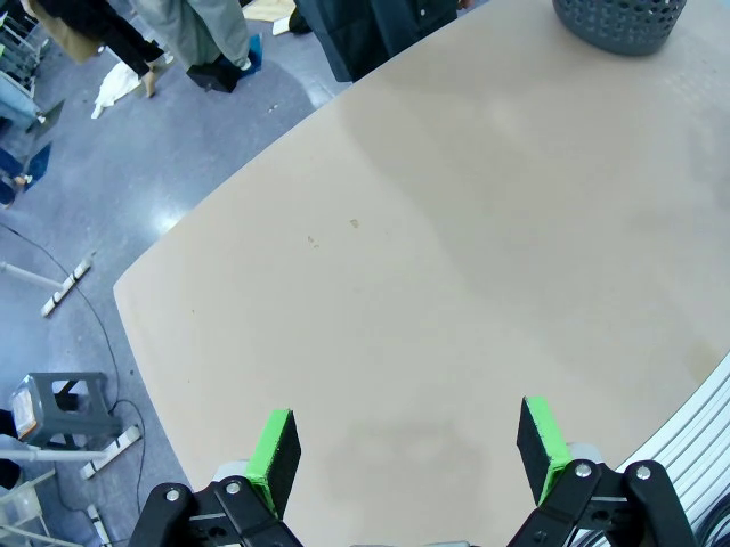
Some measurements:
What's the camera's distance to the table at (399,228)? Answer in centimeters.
46.4
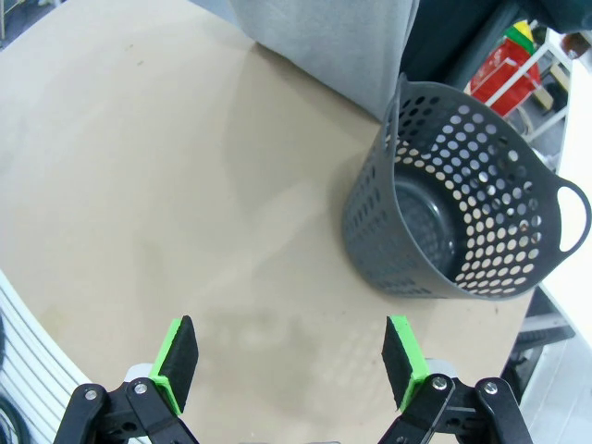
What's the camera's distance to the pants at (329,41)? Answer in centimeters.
43.9
